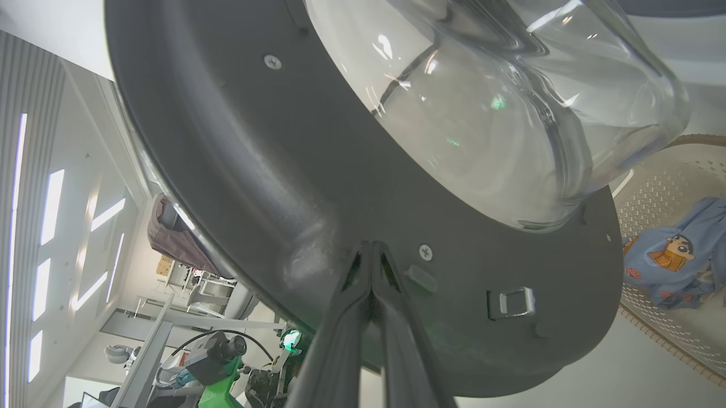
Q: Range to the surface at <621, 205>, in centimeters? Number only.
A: 42.1
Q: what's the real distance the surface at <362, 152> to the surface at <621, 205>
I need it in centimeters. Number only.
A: 48.6
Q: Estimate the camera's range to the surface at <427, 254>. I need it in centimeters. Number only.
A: 13.6
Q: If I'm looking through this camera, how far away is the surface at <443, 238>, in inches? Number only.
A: 5.6
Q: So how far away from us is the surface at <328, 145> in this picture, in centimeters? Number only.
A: 13.0
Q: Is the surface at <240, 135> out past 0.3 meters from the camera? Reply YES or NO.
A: NO
